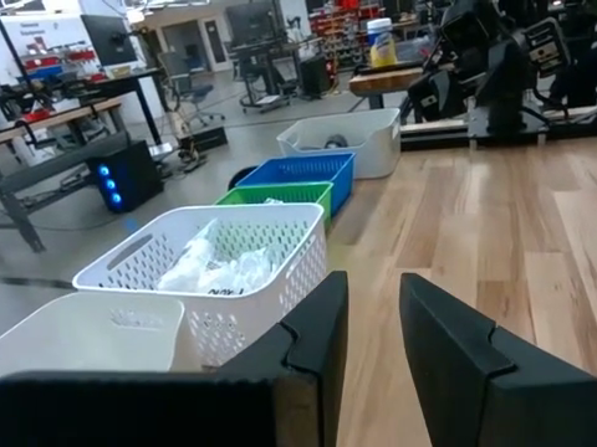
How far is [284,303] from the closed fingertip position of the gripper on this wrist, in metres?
0.203

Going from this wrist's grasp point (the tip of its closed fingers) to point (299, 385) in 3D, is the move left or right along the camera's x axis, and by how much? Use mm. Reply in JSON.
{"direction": "left", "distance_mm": 21}

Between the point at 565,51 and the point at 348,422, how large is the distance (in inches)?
17.20

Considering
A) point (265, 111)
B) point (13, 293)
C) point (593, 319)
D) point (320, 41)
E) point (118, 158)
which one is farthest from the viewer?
point (265, 111)

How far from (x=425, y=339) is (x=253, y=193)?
19.57 inches

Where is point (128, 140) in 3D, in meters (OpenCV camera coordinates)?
(-1.502, -0.737, 3.752)

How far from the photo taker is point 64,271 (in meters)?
2.769

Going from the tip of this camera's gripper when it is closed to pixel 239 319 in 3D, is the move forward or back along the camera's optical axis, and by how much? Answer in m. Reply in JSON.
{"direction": "forward", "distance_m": 0.181}

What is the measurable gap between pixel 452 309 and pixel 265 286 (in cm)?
20.9

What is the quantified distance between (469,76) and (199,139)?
442.4 centimetres

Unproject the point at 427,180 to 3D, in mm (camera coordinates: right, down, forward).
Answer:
(195, -65, 593)

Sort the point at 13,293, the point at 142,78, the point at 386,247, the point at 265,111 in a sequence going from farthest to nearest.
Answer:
the point at 265,111
the point at 142,78
the point at 13,293
the point at 386,247

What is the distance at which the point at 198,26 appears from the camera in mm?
4917

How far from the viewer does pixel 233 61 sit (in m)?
5.132

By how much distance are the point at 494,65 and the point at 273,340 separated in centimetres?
46.6

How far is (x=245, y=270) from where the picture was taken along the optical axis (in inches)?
13.93

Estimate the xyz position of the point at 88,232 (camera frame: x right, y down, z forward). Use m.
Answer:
(-1.630, 0.074, 3.313)

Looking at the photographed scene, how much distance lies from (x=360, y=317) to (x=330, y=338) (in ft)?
0.975

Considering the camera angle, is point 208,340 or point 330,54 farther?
point 330,54

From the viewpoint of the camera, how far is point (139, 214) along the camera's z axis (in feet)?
11.322

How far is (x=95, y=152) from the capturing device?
3.659 meters

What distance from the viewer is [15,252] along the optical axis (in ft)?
10.717

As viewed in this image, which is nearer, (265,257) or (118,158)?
(265,257)

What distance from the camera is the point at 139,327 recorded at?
0.330 meters

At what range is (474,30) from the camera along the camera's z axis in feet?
1.494

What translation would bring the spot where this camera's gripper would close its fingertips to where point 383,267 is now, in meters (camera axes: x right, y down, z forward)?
(0.068, 0.026, 0.307)

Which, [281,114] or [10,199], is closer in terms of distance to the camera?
[10,199]
